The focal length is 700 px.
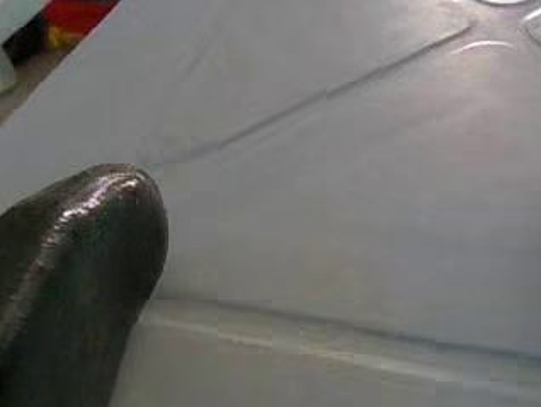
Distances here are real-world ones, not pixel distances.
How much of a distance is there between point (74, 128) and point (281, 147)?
0.138 ft

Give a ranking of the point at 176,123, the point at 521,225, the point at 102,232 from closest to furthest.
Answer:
the point at 102,232 → the point at 521,225 → the point at 176,123

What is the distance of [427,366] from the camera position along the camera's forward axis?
9.3 cm

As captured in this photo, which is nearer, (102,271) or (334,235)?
(102,271)

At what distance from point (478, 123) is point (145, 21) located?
83 millimetres

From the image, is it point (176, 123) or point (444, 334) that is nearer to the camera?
point (444, 334)

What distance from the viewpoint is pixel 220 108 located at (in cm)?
13.6

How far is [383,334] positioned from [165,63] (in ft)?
0.265

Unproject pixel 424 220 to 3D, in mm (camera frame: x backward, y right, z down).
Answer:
(-110, 25, 3)

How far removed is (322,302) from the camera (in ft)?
0.335

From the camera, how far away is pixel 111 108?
0.140 metres

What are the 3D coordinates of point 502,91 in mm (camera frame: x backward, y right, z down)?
(-130, 45, -22)

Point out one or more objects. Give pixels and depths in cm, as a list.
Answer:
- table (465,96): 13.0 cm

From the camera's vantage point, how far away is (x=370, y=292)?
10.2cm

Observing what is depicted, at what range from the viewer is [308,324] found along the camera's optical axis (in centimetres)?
10.0

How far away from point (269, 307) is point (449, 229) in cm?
3.1

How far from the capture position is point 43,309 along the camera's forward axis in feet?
0.235

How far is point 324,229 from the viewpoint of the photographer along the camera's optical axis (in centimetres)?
11.1
